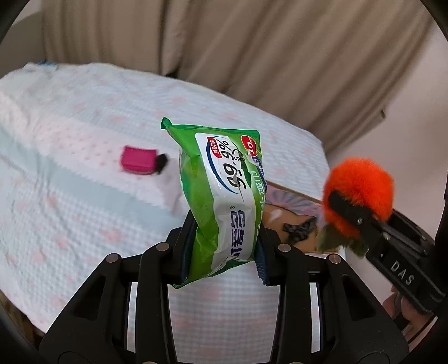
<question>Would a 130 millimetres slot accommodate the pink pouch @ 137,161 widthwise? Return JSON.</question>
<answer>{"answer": true}</answer>
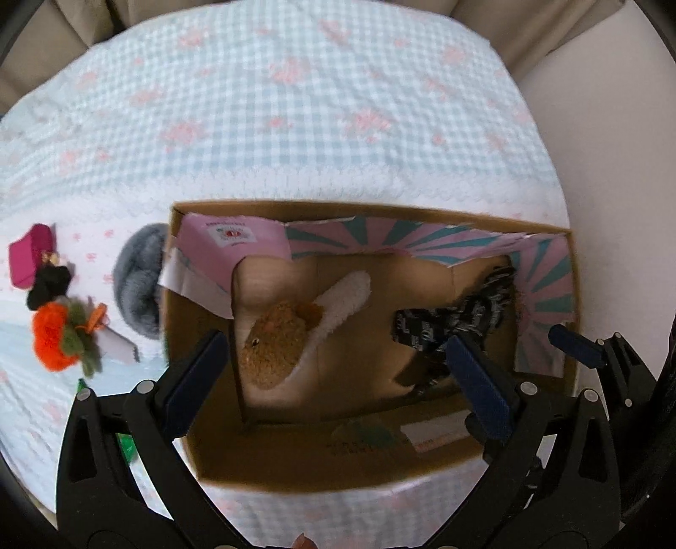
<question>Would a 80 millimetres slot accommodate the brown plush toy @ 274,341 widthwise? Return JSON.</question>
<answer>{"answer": true}</answer>
